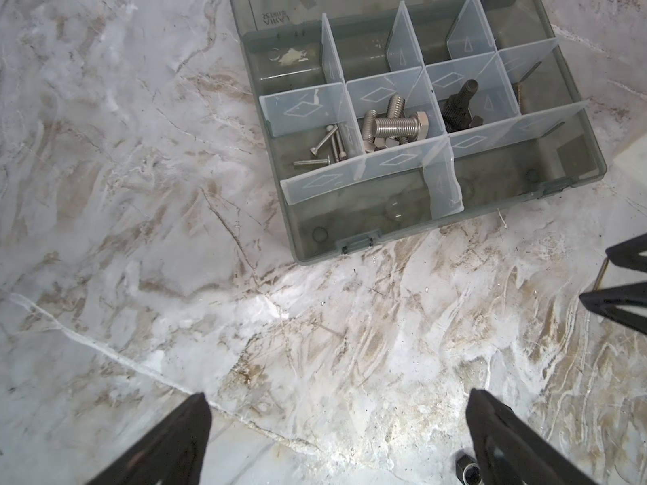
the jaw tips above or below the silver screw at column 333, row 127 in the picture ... below
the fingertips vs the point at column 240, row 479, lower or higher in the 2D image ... higher
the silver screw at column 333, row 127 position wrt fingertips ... 0.3 cm to the left; 7.2 cm up; 23.9 cm forward
